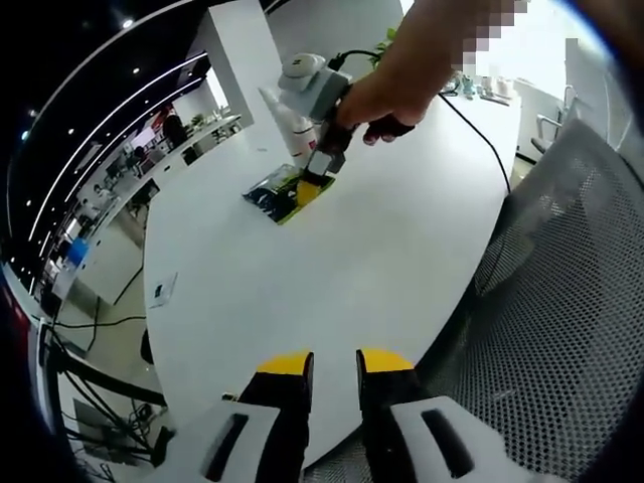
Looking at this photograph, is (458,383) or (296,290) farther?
(296,290)

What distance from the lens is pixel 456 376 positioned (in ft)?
0.417

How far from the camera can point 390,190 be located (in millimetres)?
282

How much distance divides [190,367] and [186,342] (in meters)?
0.036

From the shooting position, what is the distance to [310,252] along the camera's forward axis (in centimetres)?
24.7

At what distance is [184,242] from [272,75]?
293.6 centimetres

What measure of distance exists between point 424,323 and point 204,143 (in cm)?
543.0

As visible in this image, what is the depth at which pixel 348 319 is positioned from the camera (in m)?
0.185

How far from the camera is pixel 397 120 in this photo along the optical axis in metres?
0.207

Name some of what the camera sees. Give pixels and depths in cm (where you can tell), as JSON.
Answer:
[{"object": "small card", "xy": [161, 290], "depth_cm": 27.8}, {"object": "grey mesh chair", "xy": [569, 302]}, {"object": "black cable", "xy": [487, 142]}]

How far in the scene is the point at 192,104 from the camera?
355.7 centimetres

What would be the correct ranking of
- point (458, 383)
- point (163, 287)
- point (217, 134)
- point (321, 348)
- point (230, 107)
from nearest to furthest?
1. point (458, 383)
2. point (321, 348)
3. point (163, 287)
4. point (230, 107)
5. point (217, 134)

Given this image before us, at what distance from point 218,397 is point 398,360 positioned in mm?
186

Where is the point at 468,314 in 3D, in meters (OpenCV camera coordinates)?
(0.121, 0.054, 0.156)

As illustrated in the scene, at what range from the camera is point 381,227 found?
242 mm

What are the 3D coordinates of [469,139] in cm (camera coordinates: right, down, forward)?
(30.0, -25.1, 34.3)

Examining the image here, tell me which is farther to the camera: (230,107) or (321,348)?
(230,107)

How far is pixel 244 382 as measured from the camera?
0.164m
